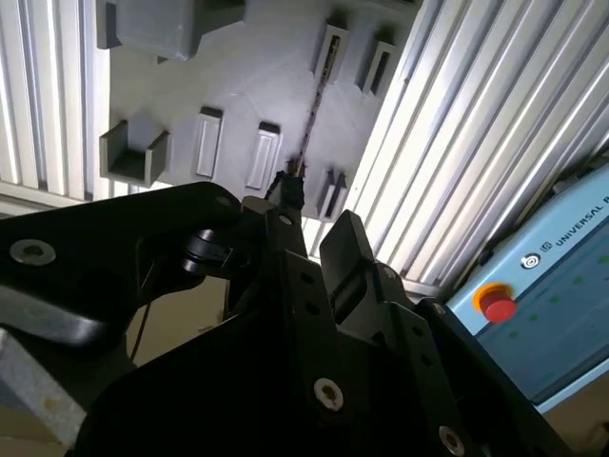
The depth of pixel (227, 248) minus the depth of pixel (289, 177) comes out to -43 millimeters.
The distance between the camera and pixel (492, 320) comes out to 346 millimeters.
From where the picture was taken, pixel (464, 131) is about 312 millimeters away.
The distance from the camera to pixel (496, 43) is 275 millimeters.
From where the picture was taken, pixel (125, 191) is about 343 millimeters away.
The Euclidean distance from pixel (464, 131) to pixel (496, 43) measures 68 millimeters.
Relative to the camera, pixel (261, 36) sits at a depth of 267 millimeters.
